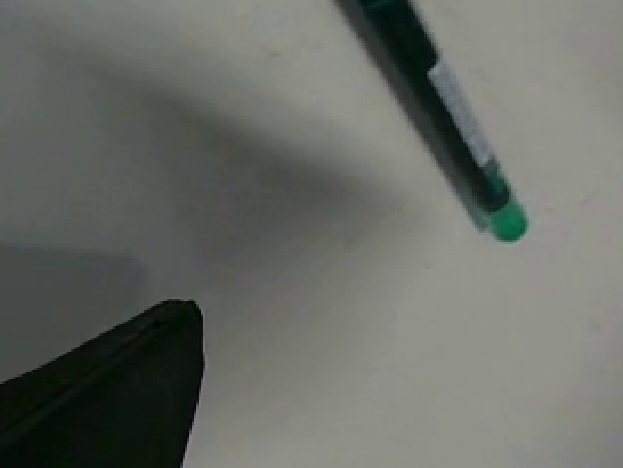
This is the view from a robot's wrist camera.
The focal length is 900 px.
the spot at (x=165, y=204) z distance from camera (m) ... 0.17
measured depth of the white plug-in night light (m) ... not in the image
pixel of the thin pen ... (x=382, y=10)
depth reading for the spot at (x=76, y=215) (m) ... 0.16
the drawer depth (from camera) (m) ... drawer not visible
